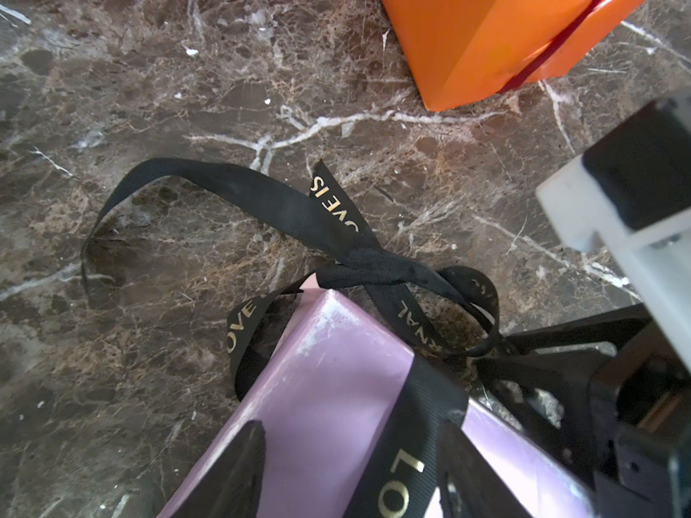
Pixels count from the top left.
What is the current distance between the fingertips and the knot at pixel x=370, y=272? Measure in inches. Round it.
4 inches
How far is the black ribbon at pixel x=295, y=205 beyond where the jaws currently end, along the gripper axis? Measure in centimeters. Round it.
12 centimeters
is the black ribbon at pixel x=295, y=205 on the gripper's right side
no
